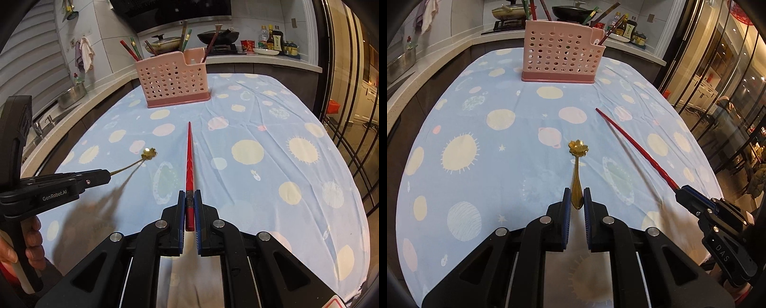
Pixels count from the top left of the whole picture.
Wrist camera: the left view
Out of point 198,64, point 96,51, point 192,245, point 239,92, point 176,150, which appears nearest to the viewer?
point 192,245

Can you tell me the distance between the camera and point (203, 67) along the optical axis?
312mm

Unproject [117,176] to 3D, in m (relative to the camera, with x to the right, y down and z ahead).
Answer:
(-0.123, 0.029, 0.224)

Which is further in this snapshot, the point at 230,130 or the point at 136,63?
the point at 136,63

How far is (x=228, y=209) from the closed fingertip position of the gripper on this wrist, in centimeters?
5.4

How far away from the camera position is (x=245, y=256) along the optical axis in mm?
50

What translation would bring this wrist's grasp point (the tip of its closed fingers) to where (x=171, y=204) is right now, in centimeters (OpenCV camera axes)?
(-2.4, 1.9, 4.4)

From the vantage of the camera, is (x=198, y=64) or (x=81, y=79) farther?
(x=81, y=79)

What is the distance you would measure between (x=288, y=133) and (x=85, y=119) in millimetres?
739

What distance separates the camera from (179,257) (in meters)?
0.12

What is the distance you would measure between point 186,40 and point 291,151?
1.197ft

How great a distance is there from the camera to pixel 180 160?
0.740 ft

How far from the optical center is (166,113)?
1.156 feet

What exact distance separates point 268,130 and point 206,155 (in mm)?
131

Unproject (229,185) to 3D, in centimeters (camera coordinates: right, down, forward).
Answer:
(4.9, 3.3, 17.9)

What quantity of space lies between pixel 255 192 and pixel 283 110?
0.816 ft

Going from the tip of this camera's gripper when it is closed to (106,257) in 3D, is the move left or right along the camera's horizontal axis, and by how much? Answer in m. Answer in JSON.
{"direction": "left", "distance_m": 0.041}

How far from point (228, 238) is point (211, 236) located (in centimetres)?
1.1

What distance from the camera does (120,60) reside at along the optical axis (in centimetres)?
86.2

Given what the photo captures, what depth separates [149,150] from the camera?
0.821 ft

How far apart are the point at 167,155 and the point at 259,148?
149mm

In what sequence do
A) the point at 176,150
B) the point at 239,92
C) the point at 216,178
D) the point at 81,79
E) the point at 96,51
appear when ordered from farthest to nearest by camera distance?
the point at 81,79, the point at 96,51, the point at 239,92, the point at 176,150, the point at 216,178

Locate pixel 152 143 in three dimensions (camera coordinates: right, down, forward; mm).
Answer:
(-72, -30, 270)

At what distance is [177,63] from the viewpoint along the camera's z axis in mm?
303

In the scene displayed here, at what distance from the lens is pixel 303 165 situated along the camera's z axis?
17.4cm

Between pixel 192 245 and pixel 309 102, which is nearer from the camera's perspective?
pixel 192 245

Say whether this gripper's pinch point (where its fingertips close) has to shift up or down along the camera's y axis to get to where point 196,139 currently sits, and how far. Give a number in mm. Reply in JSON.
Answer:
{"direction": "up", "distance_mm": 72}
